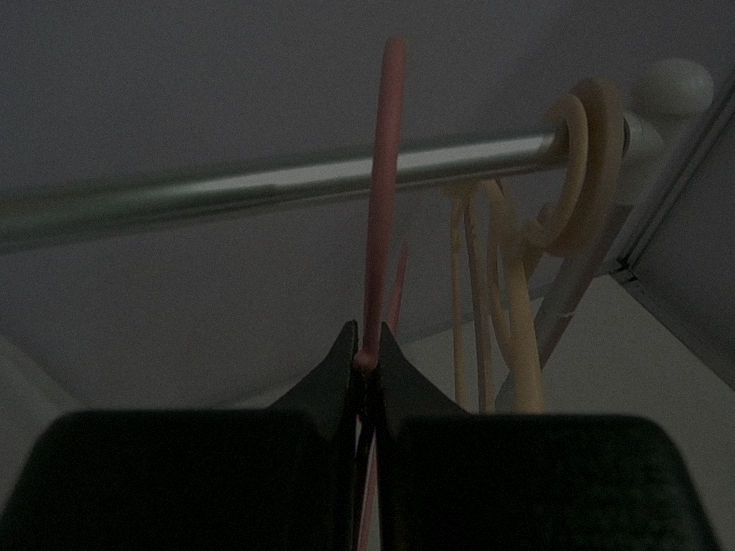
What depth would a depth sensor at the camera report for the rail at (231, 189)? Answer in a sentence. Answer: The rail at (231, 189) sits about 152 mm away.
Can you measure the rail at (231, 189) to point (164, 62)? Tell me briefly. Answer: About 236 mm, straight-line.
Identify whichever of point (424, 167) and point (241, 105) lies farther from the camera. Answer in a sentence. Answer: Point (241, 105) lies farther out.
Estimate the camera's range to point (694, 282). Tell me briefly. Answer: Around 812 mm.
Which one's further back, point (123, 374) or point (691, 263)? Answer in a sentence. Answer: It's point (691, 263).
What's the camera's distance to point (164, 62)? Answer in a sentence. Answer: I'd estimate 323 mm.
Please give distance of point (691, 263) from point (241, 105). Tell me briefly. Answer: Straight line: 825 mm.
